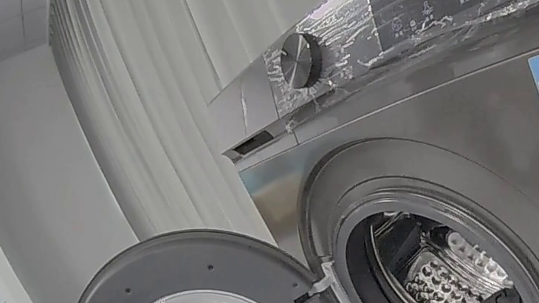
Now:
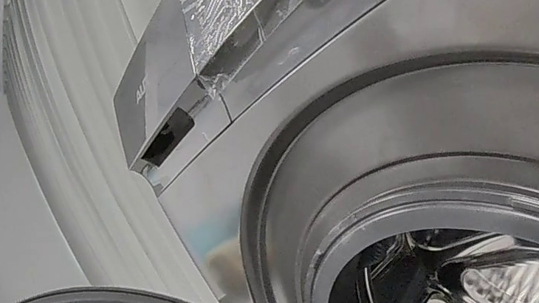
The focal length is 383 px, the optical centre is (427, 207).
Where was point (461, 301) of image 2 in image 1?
[445, 254]
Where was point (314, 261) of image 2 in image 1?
[339, 221]
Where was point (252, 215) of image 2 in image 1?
[305, 194]
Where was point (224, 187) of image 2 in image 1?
[290, 175]
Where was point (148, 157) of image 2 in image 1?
[238, 149]
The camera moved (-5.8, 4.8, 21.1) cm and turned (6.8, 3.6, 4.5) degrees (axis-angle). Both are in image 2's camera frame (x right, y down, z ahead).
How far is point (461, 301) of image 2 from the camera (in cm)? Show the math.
Same point in image 1: (445, 254)
Lens distortion: small
Corrected for the turn = (445, 254) rotated by (-6.8, -3.6, -4.5) degrees = (427, 300)
Shift in x = 427 - 461 = -34 px
Pixels from centre = 427 - 427 = 0 px
Depth = (focal length × move right - pixels from centre × move ahead) / shift = (383 × (-5.8) - 0 × 21.1) / (-34) = (-2221.4 - 0) / (-34) = -2221.4 / (-34) = 65.3 cm
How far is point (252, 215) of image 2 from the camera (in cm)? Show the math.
Same point in image 1: (305, 194)
Lens distortion: too large to triangulate
Depth by eye ≈ 29.1 cm
